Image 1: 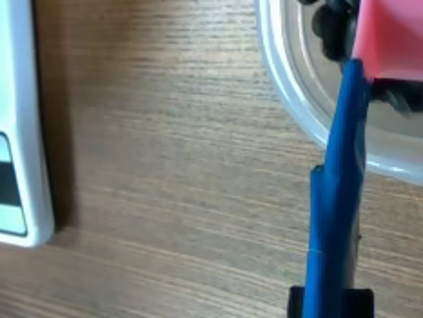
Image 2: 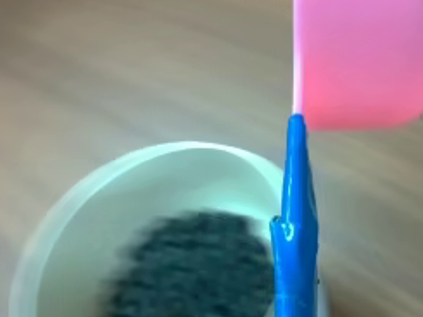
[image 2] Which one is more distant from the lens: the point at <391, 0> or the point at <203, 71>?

the point at <203, 71>

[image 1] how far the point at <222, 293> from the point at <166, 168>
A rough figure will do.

~0.06 m

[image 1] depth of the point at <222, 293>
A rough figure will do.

~0.27 m

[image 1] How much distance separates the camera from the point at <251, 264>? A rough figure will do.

~0.26 m

